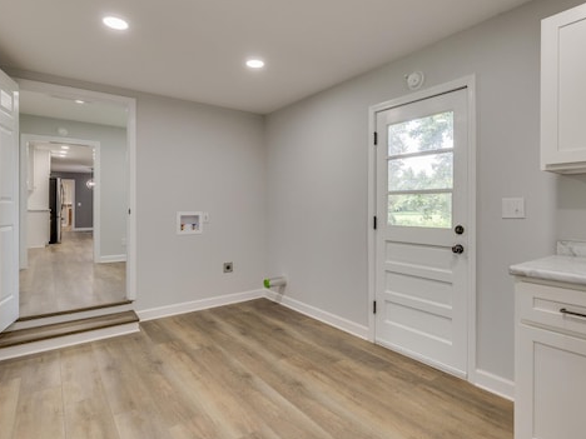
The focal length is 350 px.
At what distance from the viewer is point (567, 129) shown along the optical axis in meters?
1.60

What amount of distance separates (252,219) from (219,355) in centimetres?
200

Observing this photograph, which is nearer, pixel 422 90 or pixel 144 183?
pixel 422 90

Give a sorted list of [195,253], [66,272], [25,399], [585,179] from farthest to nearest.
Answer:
[66,272] → [195,253] → [25,399] → [585,179]

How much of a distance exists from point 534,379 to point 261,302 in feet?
10.4

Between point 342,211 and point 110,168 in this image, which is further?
point 110,168

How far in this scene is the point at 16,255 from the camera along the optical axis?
304cm

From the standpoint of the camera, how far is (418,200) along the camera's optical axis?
105 inches

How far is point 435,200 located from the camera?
2.54m

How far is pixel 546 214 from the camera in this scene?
1.92 meters

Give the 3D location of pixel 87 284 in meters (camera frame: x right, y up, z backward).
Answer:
(-2.61, -0.82, -4.46)

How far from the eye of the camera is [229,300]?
422cm

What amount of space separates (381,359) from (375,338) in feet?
1.05

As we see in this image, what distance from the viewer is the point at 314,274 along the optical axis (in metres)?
3.72

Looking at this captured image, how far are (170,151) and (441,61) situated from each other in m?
2.80

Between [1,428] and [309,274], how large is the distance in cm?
262

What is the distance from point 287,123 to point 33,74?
245 cm

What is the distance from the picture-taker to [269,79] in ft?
10.7

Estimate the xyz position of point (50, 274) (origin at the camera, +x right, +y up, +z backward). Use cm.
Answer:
(-349, -79, -509)

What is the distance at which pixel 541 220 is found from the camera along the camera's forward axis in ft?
6.38

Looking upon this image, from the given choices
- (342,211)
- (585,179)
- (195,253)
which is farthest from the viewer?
(195,253)

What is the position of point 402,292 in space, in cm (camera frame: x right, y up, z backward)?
(89, -59, -279)
